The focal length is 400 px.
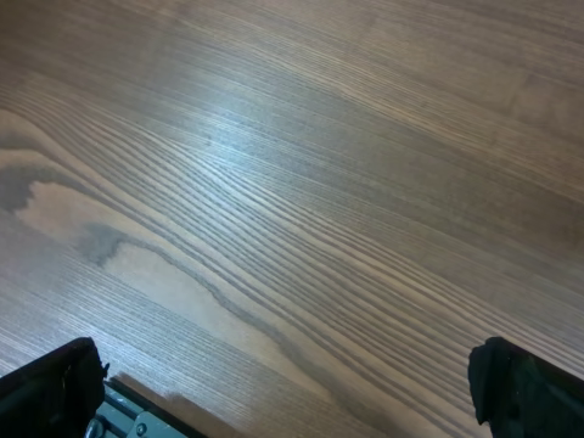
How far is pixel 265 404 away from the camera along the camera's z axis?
1.197 ft

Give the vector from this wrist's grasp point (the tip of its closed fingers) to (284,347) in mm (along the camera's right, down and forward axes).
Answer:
(-7, 87, 277)

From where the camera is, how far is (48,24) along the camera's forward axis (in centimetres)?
47.6

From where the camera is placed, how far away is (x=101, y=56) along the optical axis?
18.03 inches

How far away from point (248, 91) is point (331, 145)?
0.358 feet

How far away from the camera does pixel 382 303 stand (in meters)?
0.369

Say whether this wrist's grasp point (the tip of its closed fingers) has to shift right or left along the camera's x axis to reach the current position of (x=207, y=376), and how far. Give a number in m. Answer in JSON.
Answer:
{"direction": "left", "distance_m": 0.080}

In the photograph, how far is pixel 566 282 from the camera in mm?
352

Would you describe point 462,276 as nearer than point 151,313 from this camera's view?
Yes

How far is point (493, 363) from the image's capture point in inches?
3.62

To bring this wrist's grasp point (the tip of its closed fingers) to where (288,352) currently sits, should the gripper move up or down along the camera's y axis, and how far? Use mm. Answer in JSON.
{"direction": "down", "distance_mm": 91}

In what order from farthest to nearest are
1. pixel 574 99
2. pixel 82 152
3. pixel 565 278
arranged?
pixel 82 152 → pixel 574 99 → pixel 565 278

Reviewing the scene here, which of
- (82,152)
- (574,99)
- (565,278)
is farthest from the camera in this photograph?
(82,152)

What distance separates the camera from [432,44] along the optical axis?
41.1 cm

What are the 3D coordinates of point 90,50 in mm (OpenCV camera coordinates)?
(-237, -198, 462)

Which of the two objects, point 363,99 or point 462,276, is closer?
point 462,276

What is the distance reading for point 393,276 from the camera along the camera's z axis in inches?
14.64

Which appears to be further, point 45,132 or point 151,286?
point 45,132

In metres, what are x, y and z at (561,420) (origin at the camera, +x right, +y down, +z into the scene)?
(0.048, 0.036, 0.069)

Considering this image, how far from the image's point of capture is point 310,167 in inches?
15.82

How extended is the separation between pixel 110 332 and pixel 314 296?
8.23 inches

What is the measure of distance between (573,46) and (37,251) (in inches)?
23.46

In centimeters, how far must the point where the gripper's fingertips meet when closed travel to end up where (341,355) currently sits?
28.9

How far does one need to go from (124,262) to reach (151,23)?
277 millimetres

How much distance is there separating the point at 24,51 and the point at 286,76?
1.061 feet

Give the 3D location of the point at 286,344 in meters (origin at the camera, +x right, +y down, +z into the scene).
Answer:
(-0.005, 0.119, 0.373)

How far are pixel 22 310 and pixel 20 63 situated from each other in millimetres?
292
